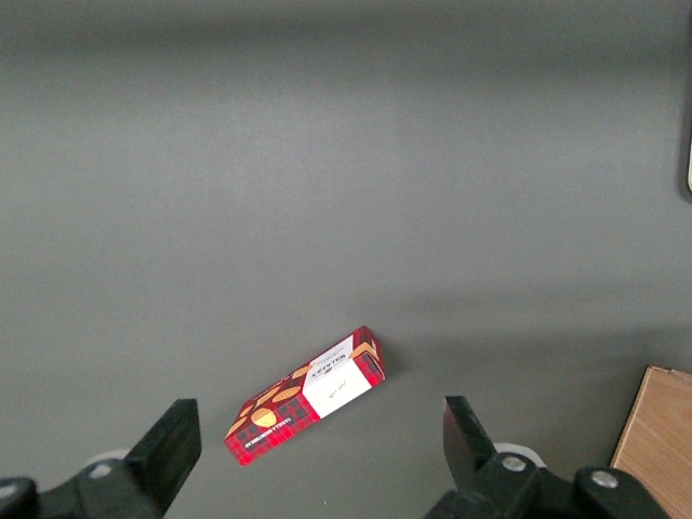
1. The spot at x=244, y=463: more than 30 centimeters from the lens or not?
Yes
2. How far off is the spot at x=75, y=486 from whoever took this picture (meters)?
0.095 meters or so.
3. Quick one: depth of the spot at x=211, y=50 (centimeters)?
Looks like 51.8 centimeters.
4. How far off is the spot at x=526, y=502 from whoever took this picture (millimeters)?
86 millimeters or so.
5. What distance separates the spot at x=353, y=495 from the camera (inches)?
23.9 inches.
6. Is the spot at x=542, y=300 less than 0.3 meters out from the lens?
No
